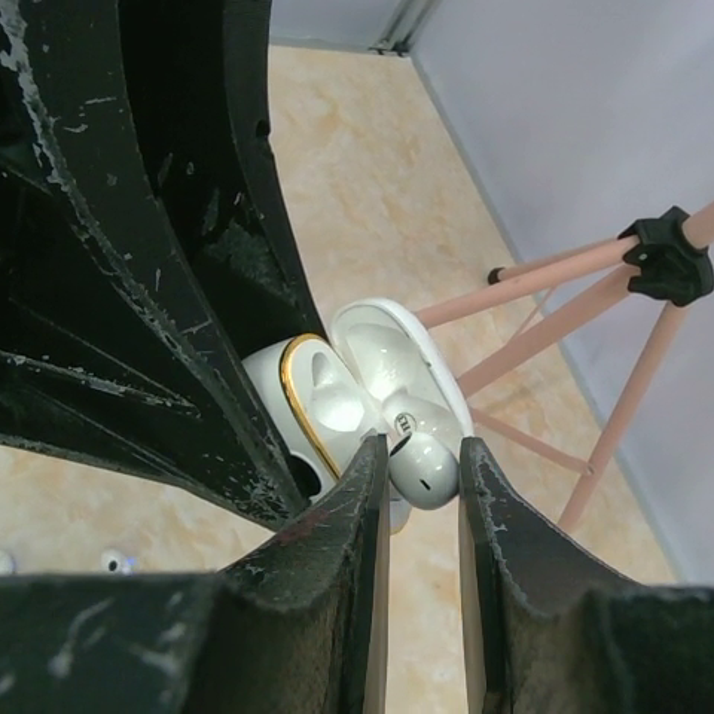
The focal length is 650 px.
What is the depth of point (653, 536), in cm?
67.8
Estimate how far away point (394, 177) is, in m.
0.68
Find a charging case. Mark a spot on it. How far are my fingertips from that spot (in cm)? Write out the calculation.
Where the fingertips would meet: at (429, 450), depth ≈ 14.9 cm
Charging case: at (356, 386), depth ≈ 15.0 cm
Ahead = object depth - fingertip depth = 15.0 - 14.9 = 0.1 cm
Right of the fingertips ≈ -1.7 cm
Down from the fingertips ≈ -1.5 cm
Straight-line distance = √(ahead² + right² + down²) = √(0.1² + (-1.7)² + (-1.5)²) = 2.3 cm
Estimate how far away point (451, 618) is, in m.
0.51
